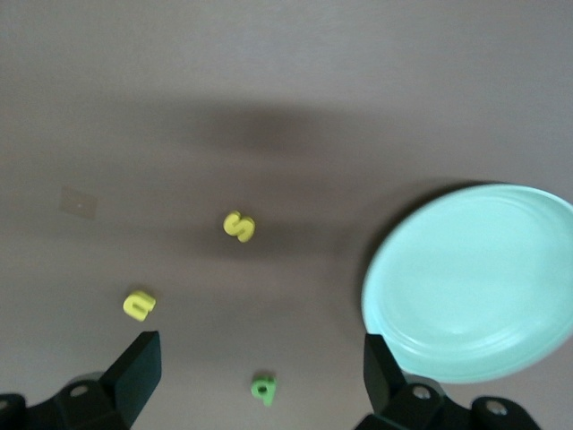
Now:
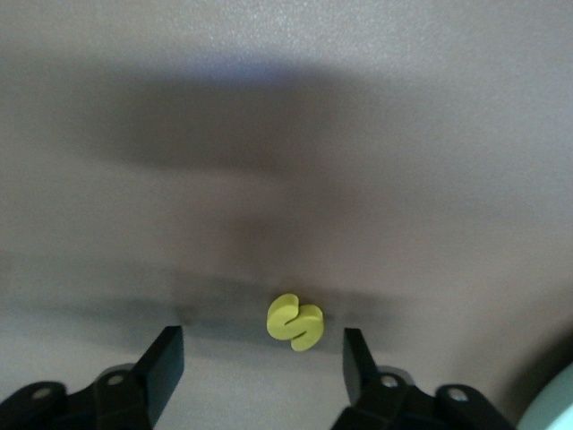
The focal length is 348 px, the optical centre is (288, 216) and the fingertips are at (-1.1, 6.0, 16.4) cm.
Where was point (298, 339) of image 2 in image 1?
[241, 235]
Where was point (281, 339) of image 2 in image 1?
[232, 235]
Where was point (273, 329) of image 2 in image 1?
[227, 229]
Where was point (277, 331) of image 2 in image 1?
[229, 230]
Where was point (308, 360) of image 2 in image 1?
[247, 251]
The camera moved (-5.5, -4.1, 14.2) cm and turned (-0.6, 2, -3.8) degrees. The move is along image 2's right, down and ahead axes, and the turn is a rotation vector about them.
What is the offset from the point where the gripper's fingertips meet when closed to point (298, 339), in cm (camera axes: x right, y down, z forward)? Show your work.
Match in image 1: (241, 235)
Lens distortion: small
Corrected for the turn = (241, 235) rotated by (0.6, -2, 3.8) degrees = (228, 228)
Parallax in y = 228 − 339 = -111 px
Pixels from centre = 228 − 216 = 12 px
Depth = (focal length × move down − pixels from centre × move ahead) / parallax = (348 × (-4.1) − 12 × 14.2) / (-111) = (-1426.8 − 170.4) / (-111) = -1597.2 / (-111) = 14.4 cm
Right of the camera = (x − centre x) × depth / focal length = (298 − 288) × 14.4 / 348 = 0.4 cm
Down from the camera = (y − centre y) × depth / focal length = (339 − 216) × 14.4 / 348 = 5.1 cm
Offset = (right, down, depth) − fingertips = (0.4, 5.1, 14.4) − (-1.1, 6.0, 16.4) = (1.5, -0.9, -2.0) cm
If I closed now, would that point be between the fingertips? maybe
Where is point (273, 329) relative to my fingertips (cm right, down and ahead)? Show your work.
Match in image 1: (227, 229)
Lens distortion: small
Corrected for the turn = (227, 229) rotated by (0.6, -2, 3.8) degrees = (214, 221)
Parallax in y = 221 − 329 = -108 px
Pixels from centre = 221 − 216 = 5 px
Depth = (focal length × move down − pixels from centre × move ahead) / parallax = (348 × (-4.1) − 5 × 14.2) / (-108) = (-1426.8 − 71) / (-108) = -1497.8 / (-108) = 13.9 cm
Right of the camera = (x − centre x) × depth / focal length = (273 − 288) × 13.9 / 348 = -0.6 cm
Down from the camera = (y − centre y) × depth / focal length = (329 − 216) × 13.9 / 348 = 4.5 cm
Offset = (right, down, depth) − fingertips = (-0.6, 4.5, 13.9) − (-1.1, 6.0, 16.4) = (0.5, -1.5, -2.5) cm
If I closed now, would that point be between the fingertips? maybe
